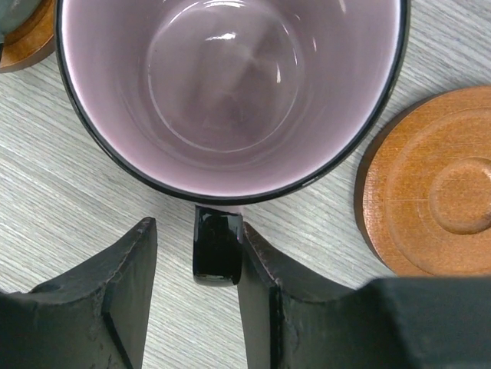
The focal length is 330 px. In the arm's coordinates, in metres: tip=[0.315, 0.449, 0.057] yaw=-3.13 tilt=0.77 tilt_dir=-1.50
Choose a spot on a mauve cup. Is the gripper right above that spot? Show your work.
Mauve cup: at (228, 91)
Going straight down, the gripper lands at: (194, 228)
Error right in the picture ≈ 0.016 m
Error up in the picture ≈ 0.064 m
Picture right, in the arm's axes = (cos(yaw), sin(yaw)) = (cos(-3.13), sin(-3.13)) = (-1.000, -0.012)
Picture up, in the arm's axes = (-sin(yaw), cos(yaw)) = (0.012, -1.000)
Move = error right * picture right + error up * picture up = 0.016 * (-1.000, -0.012) + 0.064 * (0.012, -1.000) = (-0.015, -0.064) m
New position = tip + move = (0.315, 0.449) + (-0.015, -0.064) = (0.300, 0.385) m
Length of the move = sqrt((-0.015)^2 + (-0.064)^2) = 0.066 m
Lined up (within 0.02 m)? 0.066 >= 0.02, so no
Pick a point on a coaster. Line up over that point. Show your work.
Coaster: at (443, 199)
Going straight down, the gripper lands at: (194, 228)
Error right in the picture ≈ 0.130 m
Error up in the picture ≈ 0.009 m
Picture right, in the arm's axes = (cos(yaw), sin(yaw)) = (cos(-3.13), sin(-3.13)) = (-1.000, -0.012)
Picture up, in the arm's axes = (-sin(yaw), cos(yaw)) = (0.012, -1.000)
Move = error right * picture right + error up * picture up = 0.130 * (-1.000, -0.012) + 0.009 * (0.012, -1.000) = (-0.130, -0.011) m
New position = tip + move = (0.315, 0.449) + (-0.130, -0.011) = (0.185, 0.438) m
Length of the move = sqrt((-0.130)^2 + (-0.011)^2) = 0.130 m
Lined up before moving (within 0.02 m)? 0.130 >= 0.02, so no
